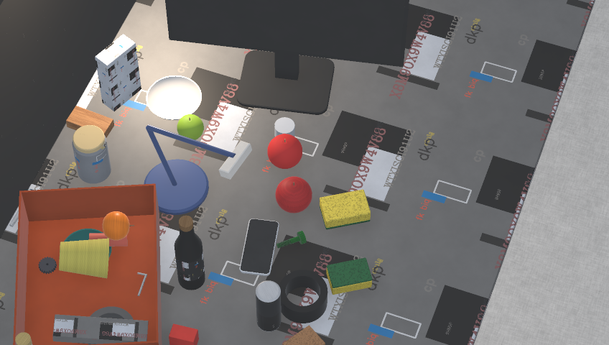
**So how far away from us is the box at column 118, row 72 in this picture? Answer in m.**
Close to 3.70 metres.

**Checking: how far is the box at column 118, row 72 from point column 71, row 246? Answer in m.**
That's roughly 0.48 metres.

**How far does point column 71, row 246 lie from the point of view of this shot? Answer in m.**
Point column 71, row 246 sits about 3.43 metres away.

